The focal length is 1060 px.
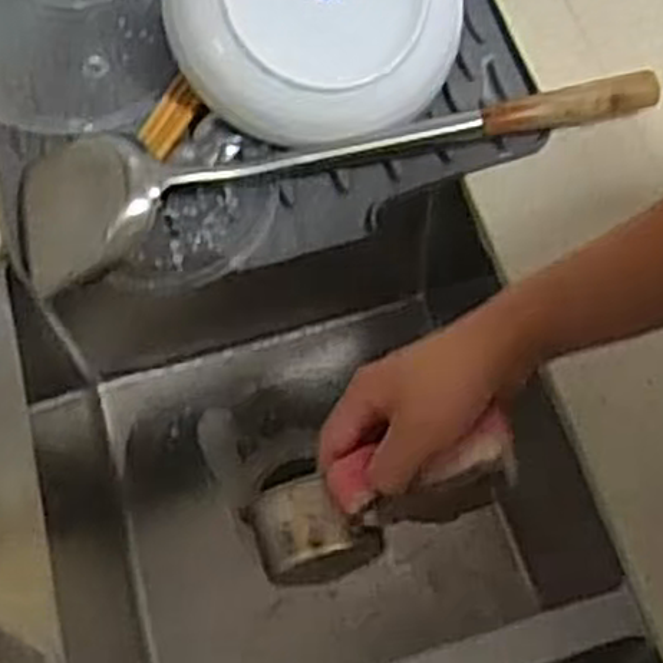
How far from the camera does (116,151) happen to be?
660 mm

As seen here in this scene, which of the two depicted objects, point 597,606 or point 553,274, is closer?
point 553,274

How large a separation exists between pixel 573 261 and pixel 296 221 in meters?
0.229

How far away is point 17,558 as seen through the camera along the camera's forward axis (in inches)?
24.36

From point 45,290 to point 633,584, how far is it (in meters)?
0.386

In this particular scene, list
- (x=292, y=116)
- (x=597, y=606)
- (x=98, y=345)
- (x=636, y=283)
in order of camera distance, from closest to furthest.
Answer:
(x=636, y=283) < (x=597, y=606) < (x=292, y=116) < (x=98, y=345)

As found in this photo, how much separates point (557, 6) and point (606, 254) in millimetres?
317

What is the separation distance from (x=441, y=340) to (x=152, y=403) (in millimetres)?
393

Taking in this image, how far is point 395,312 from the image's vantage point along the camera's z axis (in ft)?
2.815

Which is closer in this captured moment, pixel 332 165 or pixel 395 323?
pixel 332 165

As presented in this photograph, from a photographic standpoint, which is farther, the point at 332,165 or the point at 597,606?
the point at 332,165

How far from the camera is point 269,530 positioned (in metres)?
0.544

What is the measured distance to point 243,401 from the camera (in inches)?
32.92

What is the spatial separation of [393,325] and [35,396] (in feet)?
0.949

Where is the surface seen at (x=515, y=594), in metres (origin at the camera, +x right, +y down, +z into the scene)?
(0.133, 0.189, 0.779)

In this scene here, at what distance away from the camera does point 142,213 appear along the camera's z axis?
2.145ft

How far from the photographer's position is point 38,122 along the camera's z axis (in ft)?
2.196

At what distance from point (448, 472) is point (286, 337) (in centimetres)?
36.3

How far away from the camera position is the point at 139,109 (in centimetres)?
70.2

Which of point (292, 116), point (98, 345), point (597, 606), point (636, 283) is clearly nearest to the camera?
point (636, 283)

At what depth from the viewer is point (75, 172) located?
662 mm

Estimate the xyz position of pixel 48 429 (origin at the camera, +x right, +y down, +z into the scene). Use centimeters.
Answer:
(-22.4, 7.7, 84.5)

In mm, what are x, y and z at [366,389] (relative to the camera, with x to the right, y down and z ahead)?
(17, 28, 523)
